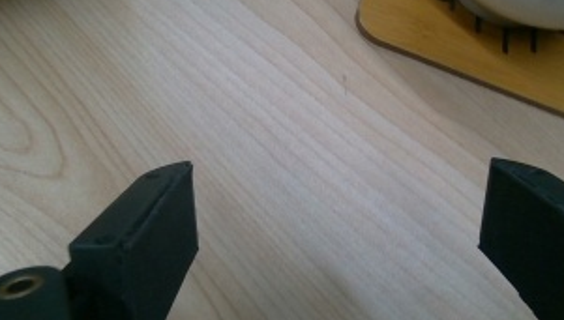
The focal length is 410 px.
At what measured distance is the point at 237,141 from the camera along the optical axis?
0.15 m

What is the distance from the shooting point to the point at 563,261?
69 mm

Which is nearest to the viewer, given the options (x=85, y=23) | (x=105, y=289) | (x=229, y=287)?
(x=105, y=289)

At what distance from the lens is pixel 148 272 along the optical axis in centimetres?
7.2

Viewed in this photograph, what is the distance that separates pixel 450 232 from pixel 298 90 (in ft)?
0.26

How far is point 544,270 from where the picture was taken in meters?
0.07

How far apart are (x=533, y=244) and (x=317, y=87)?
0.10m

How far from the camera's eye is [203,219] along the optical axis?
0.14 meters

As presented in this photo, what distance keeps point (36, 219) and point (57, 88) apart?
0.152 ft

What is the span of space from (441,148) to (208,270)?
0.10 m

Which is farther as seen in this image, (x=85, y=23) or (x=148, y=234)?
(x=85, y=23)

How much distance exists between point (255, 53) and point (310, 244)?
0.259 feet

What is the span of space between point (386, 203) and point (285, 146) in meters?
0.04

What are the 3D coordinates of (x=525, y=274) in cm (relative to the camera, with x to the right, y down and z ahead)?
(4.9, 2.3, 8.0)

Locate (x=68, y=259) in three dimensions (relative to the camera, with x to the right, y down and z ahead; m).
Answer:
(-0.063, 0.029, 0.123)

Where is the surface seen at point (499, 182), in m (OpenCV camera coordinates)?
(0.048, 0.005, 0.088)

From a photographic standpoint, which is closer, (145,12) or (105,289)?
(105,289)

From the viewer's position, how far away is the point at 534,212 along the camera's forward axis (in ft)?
0.25

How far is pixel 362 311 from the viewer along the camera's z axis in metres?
0.13

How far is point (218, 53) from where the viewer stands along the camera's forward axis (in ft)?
0.53

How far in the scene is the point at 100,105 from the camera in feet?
0.48

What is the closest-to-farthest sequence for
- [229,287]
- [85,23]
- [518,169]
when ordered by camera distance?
[518,169] → [229,287] → [85,23]

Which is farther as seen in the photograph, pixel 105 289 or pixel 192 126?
pixel 192 126
